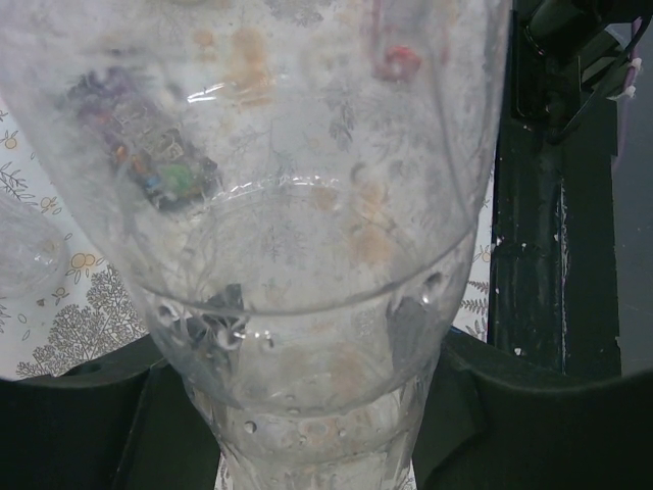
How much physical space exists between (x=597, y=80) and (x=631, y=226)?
0.157m

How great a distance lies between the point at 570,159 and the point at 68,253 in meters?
0.447

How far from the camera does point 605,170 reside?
0.388m

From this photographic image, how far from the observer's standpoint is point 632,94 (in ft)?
1.371

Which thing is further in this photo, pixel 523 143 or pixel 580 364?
pixel 523 143

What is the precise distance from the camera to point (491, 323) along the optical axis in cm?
33.5

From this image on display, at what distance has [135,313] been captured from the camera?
0.288 m

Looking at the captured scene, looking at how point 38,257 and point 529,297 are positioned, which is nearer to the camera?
point 38,257

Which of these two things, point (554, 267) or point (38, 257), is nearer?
point (38, 257)

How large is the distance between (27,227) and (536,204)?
1.393ft

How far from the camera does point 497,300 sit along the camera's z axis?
341 millimetres

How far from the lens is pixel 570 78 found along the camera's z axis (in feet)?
1.319

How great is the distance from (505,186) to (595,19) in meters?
0.164

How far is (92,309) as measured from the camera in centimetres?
28.6

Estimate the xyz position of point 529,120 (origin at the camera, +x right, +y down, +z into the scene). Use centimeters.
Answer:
(20.6, -12.5, 38.7)

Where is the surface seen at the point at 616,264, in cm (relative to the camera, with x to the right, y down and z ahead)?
(27.6, 1.5, 36.6)

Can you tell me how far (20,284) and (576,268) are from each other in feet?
1.481

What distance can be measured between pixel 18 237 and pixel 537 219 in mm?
427

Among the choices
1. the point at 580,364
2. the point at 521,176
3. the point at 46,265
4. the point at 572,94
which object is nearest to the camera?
the point at 46,265

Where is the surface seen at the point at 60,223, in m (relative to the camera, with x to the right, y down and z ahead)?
(-0.193, -0.019, 0.296)

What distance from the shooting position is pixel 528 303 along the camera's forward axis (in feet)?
1.131

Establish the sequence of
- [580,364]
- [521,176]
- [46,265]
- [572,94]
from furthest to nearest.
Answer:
[572,94] → [521,176] → [580,364] → [46,265]

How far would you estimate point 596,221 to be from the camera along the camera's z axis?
372 mm
